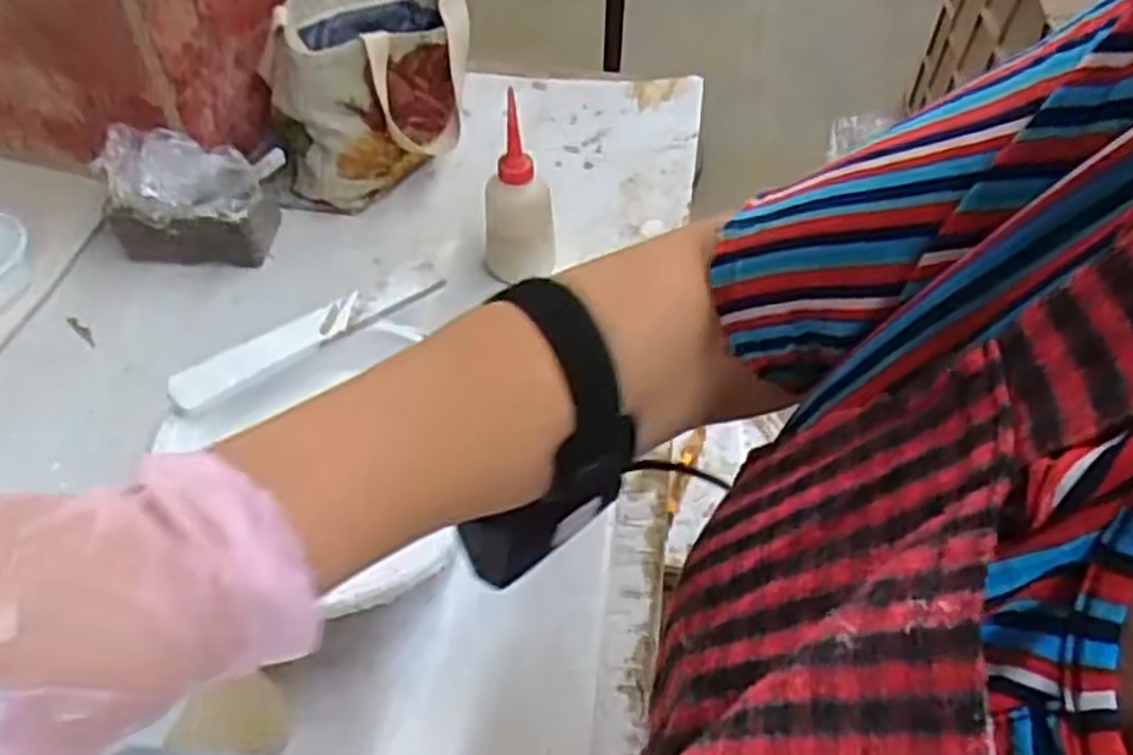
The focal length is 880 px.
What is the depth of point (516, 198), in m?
0.73
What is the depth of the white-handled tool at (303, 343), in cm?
62.4
